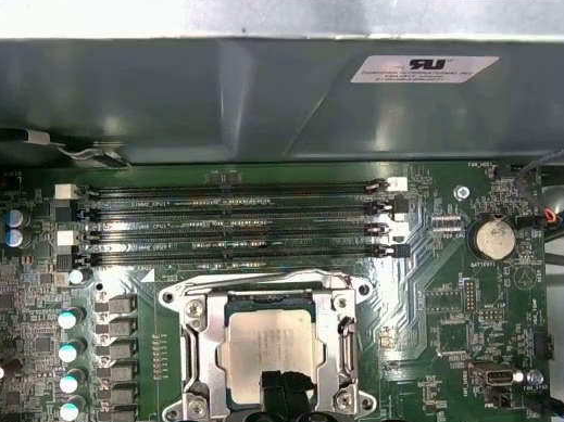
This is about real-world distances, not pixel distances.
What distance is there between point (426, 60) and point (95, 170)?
156 millimetres

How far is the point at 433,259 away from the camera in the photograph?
0.218m

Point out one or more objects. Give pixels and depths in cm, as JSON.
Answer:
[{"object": "silvery cpu cover", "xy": [202, 355], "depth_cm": 19.5}, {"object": "coin battery", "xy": [496, 235], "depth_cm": 21.7}]

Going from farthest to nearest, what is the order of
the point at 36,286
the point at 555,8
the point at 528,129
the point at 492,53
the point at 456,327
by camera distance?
the point at 456,327, the point at 36,286, the point at 528,129, the point at 492,53, the point at 555,8

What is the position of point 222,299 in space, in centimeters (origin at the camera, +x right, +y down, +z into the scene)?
(-2.8, 4.1, 19.7)

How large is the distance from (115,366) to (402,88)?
0.542ft

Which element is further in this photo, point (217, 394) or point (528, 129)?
point (217, 394)

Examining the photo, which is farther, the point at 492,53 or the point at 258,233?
the point at 258,233

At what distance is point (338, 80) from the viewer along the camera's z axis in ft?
0.361

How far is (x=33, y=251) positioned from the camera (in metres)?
0.193

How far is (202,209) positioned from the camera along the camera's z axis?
0.203 meters

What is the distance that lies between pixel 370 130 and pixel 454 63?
0.062m

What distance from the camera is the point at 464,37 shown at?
0.065 metres

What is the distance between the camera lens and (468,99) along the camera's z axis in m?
0.130

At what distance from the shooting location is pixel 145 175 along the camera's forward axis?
0.201 m

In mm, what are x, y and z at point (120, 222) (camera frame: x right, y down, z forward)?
(-76, 6, 197)

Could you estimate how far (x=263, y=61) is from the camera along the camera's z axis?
0.096 meters

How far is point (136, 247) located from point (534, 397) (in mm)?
210
